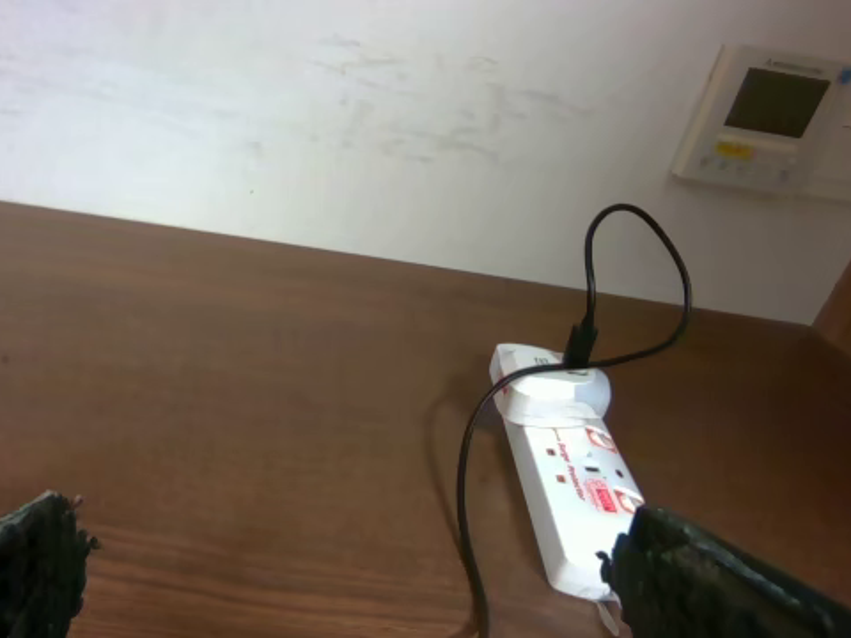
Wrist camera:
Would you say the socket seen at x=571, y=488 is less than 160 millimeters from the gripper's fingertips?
No
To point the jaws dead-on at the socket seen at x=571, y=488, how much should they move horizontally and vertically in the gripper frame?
121 millimeters right, then 150 millimeters down
